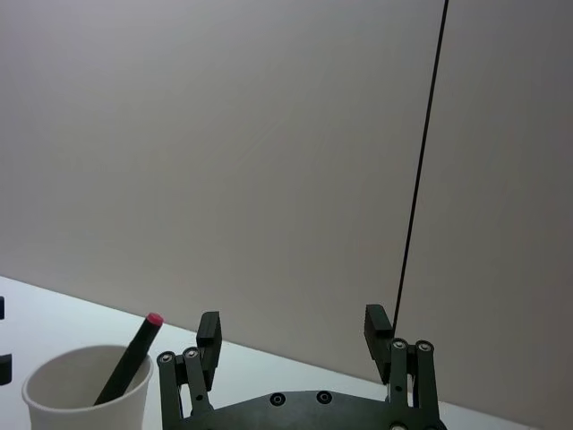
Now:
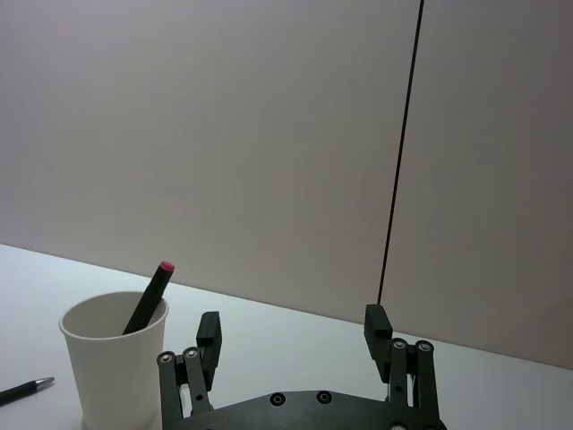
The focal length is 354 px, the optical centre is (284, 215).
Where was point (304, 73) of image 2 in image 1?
[313, 108]
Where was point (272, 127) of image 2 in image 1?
[277, 164]
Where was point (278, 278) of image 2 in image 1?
[280, 325]
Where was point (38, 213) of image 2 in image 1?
[29, 246]
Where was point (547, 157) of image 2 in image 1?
out of view
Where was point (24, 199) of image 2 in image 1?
[15, 230]
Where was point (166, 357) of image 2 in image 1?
on the gripper
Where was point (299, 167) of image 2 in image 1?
[305, 207]
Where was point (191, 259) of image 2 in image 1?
[186, 301]
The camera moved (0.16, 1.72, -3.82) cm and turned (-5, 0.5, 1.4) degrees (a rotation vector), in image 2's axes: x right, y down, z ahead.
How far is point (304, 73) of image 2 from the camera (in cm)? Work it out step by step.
In image 1: (313, 108)
Lens distortion: small
Corrected for the turn = (313, 108) rotated by (5, -0.5, -1.4) degrees = (308, 73)
Parallax in x = 308 − 304 = 4 px, too small to triangulate
Estimated depth ≈ 50.2 cm
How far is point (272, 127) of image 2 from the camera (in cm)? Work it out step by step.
In image 1: (277, 164)
Lens distortion: small
Corrected for the turn = (277, 164) rotated by (5, -0.5, -1.4) degrees = (272, 132)
Parallax in y = 132 − 127 = 5 px, too small to triangulate
Estimated depth ≈ 53.5 cm
